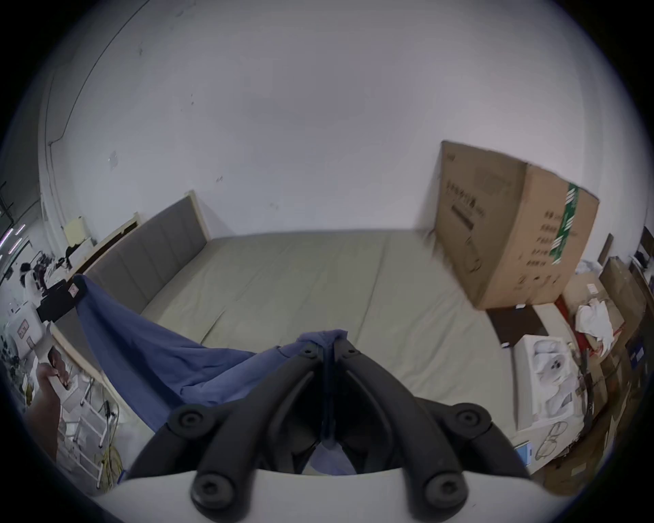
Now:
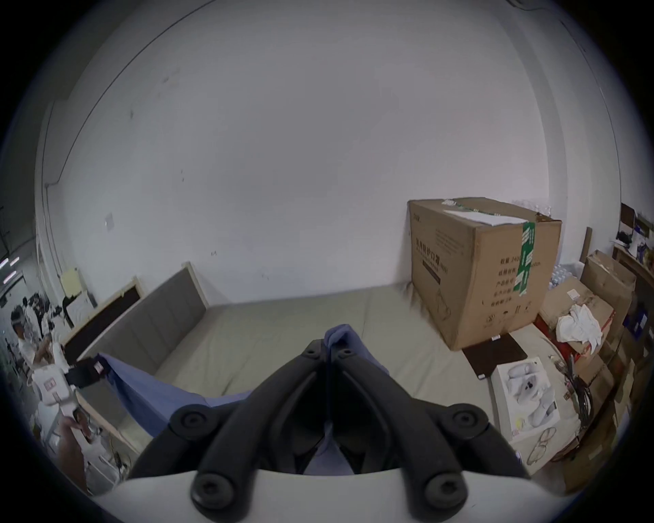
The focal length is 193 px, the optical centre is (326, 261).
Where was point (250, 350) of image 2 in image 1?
[247, 282]
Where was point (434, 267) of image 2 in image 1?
[466, 211]
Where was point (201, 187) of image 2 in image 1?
[212, 109]
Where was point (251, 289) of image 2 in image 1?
[257, 219]
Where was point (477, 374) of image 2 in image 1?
[501, 341]
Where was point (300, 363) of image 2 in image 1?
on the gripper
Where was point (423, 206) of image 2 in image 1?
[461, 144]
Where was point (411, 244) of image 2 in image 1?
[439, 189]
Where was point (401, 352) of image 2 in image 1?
[421, 300]
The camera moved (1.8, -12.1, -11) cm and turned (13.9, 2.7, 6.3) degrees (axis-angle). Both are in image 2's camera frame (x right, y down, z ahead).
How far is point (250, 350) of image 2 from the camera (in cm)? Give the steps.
Same point in image 1: (247, 282)
Lens distortion: too large to triangulate
Depth by eye ≈ 83.3 cm
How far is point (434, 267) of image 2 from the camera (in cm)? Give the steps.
Same point in image 1: (466, 211)
Lens distortion: too large to triangulate
Depth by eye ≈ 78.2 cm
